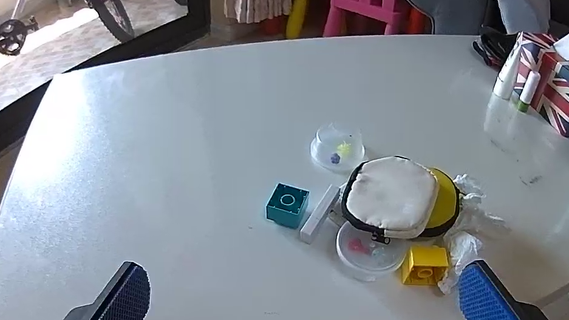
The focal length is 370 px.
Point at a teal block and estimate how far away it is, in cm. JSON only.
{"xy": [288, 203], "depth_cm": 35.0}
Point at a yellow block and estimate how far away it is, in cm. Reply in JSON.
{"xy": [427, 263], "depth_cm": 28.7}
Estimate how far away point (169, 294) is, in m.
0.287
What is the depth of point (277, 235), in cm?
34.0
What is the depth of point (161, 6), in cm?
189.1
